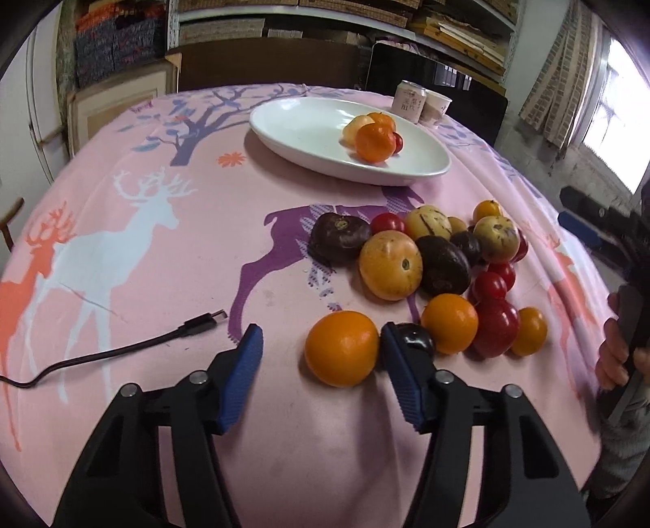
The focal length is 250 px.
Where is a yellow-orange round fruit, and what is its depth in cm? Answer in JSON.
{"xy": [389, 259], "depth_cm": 14.3}
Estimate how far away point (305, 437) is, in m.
0.102
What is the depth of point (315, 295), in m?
0.156
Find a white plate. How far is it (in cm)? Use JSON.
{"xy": [301, 129], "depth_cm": 29.9}
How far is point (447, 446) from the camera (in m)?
0.046
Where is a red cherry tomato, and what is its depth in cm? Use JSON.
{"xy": [497, 332], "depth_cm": 12.3}
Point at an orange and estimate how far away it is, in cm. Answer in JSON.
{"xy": [341, 347], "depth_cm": 10.7}
